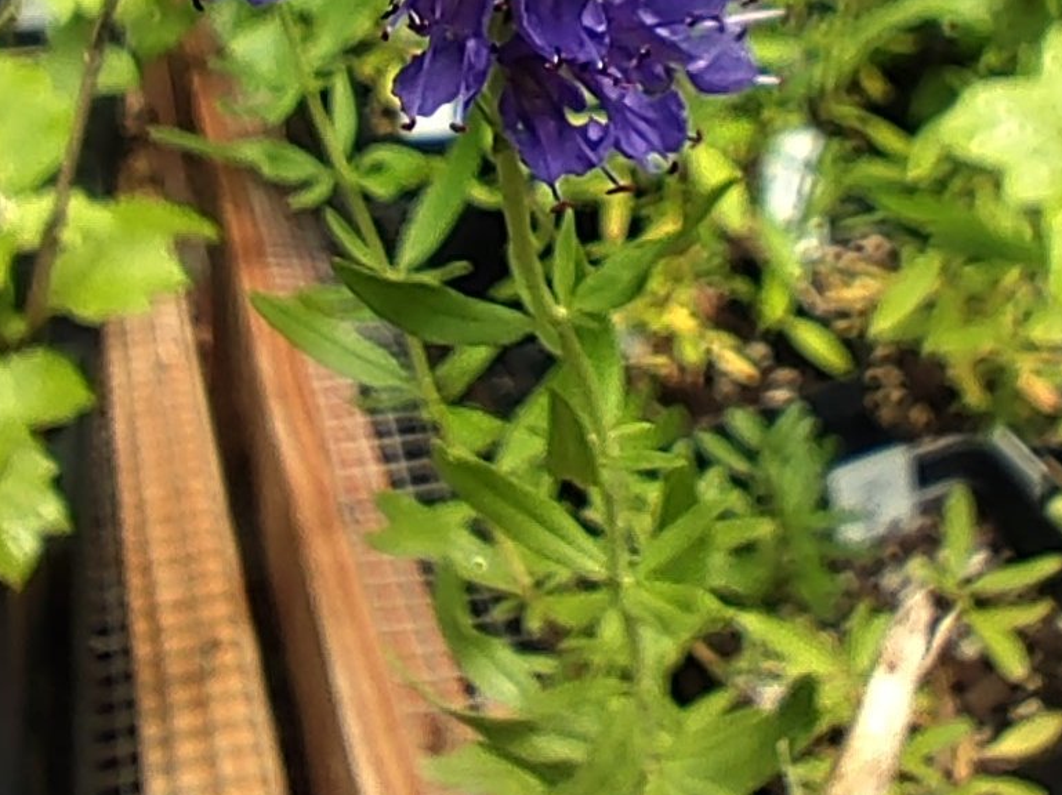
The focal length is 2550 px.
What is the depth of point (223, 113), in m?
0.470
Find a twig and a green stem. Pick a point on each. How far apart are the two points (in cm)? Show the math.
Twig: pixel (71, 155), depth ≈ 31.8 cm
Green stem: pixel (587, 391), depth ≈ 24.4 cm
Offset in the image plane ≈ 6.8 cm
Depth offset = 31.8 - 24.4 = 7.4 cm
Distance = √(offset in the image plane² + depth offset²) = √(6.8² + 7.4²) = 10.0 cm
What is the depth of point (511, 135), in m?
0.241
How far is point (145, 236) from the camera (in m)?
0.323
